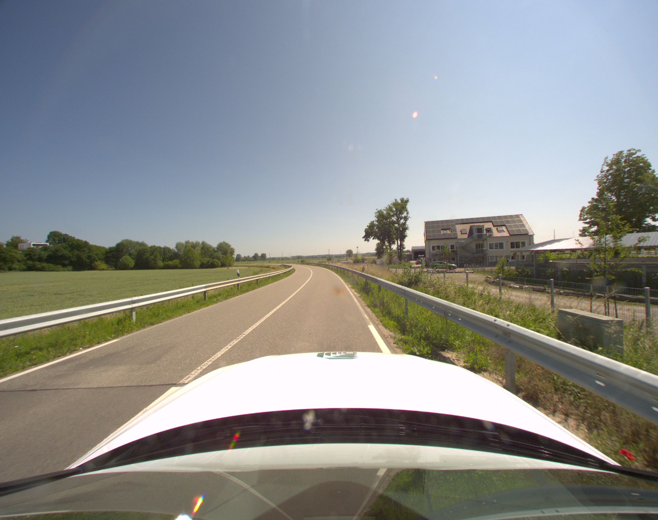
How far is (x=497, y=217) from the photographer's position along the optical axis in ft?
173

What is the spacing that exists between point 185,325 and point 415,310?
6247mm

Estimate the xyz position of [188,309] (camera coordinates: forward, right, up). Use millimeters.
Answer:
(8854, -5213, -1821)

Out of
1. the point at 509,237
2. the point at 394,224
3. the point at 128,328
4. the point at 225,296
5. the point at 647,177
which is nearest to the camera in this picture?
the point at 128,328

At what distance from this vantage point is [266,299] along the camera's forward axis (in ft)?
36.2

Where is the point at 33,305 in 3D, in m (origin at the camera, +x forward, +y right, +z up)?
(18.95, -23.14, -3.53)

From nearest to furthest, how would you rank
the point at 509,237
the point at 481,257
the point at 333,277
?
the point at 333,277 < the point at 509,237 < the point at 481,257

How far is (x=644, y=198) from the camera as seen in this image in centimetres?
2894

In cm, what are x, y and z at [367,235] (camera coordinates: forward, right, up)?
(7143, 979, 660)

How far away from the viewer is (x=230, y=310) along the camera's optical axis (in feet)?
28.5

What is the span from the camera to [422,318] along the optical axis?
19.0ft

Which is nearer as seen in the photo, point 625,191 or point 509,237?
point 625,191

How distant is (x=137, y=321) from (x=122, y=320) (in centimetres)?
145

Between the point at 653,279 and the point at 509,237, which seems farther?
the point at 509,237

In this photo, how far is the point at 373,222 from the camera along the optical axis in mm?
74055

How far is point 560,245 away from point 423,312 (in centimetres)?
1967

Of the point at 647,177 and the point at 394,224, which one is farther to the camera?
the point at 394,224

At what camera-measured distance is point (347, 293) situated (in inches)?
462

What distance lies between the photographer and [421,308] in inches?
250

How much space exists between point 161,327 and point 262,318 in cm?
256

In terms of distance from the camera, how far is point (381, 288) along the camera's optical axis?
11298 millimetres

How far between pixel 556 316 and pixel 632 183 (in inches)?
1581

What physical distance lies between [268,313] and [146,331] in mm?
3061
